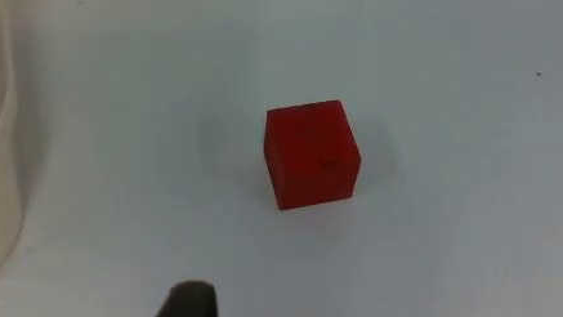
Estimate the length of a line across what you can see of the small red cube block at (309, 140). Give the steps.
Actual size ~ 6.5 cm
Opposite edges: (303, 106), (321, 203)
Apparent size = sqrt((321 - 303)**2 + (203 - 106)**2) = 99 px
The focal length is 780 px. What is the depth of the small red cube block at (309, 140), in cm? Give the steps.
Distance = focal length * actual size / apparent size = 780 * 6.5 / 99 = 51.2 cm
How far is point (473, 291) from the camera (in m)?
0.491
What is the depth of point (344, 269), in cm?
49.7
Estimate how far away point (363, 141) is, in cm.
55.9
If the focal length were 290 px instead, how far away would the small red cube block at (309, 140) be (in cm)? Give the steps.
Distance = focal length * actual size / apparent size = 290 * 6.5 / 99 = 19.0 cm
